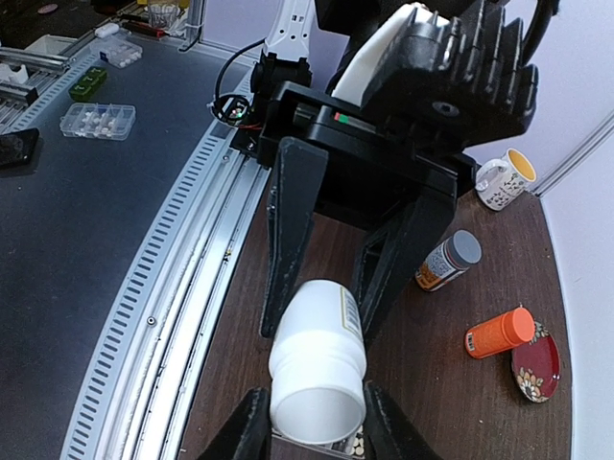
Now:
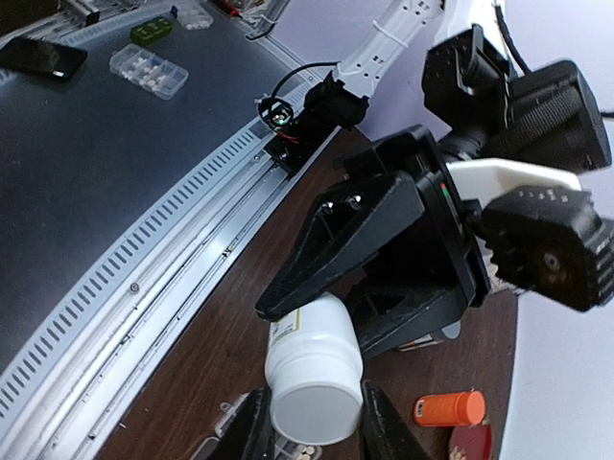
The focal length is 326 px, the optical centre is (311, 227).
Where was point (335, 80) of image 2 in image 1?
[266, 54]
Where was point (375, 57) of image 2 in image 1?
[294, 17]
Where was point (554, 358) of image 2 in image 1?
[595, 247]
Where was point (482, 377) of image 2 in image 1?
[527, 289]
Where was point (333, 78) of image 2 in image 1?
[264, 53]
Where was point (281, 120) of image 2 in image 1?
[239, 113]
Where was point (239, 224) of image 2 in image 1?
[230, 226]
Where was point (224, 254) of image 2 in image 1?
[225, 259]
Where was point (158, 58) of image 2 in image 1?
[103, 106]
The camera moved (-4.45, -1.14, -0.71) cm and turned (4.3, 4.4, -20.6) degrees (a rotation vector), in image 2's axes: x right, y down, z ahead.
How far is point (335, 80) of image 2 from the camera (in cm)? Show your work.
In image 1: (266, 54)
Lens distortion: too large to triangulate
Depth ~ 44.8 cm
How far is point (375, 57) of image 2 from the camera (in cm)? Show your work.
In image 1: (294, 17)
Lens distortion: too large to triangulate
Depth ~ 41.8 cm
